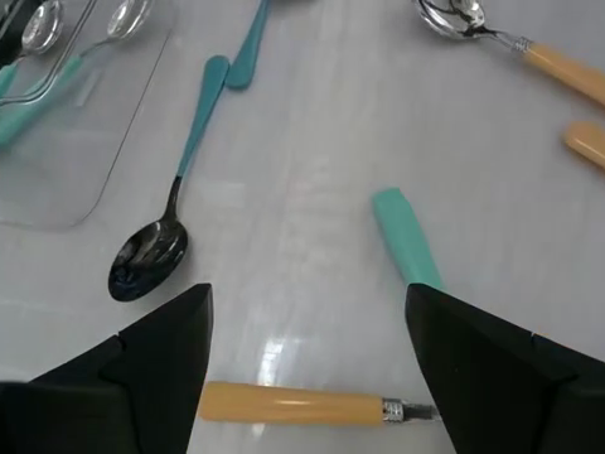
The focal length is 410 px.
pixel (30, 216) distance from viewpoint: 0.282 metres
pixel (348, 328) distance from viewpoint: 0.225 metres
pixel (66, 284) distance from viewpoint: 0.256 metres
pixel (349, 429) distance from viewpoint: 0.203 metres
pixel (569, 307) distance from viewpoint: 0.218 metres
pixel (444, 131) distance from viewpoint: 0.269 metres
